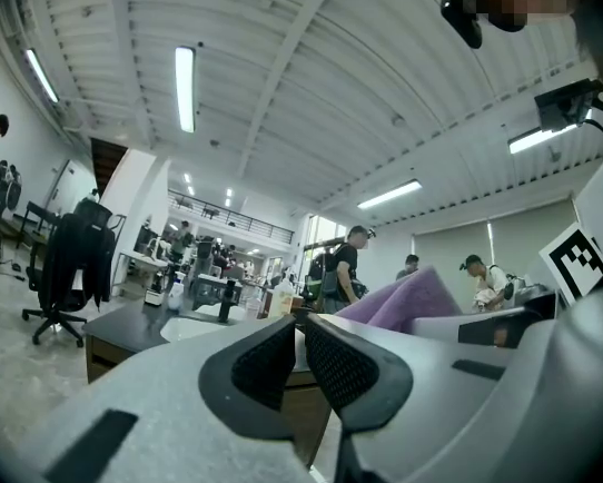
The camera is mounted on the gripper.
nearer the camera? the spot at column 392, row 312 or the spot at column 422, row 155
The spot at column 392, row 312.
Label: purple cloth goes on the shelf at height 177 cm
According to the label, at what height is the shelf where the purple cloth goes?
177 cm
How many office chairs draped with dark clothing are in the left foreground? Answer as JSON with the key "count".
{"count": 1}
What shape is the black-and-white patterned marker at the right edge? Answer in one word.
Square
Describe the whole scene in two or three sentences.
A wide-angle view looks out past a gripper's dark jaws into a large, bright room with a white ribbed ceiling and long light fixtures. A purple cloth lies just beyond the gripper, near a dark counter with a sink and bottles. Several people stand around the room, and an office chair with dark clothing over it is on the left.
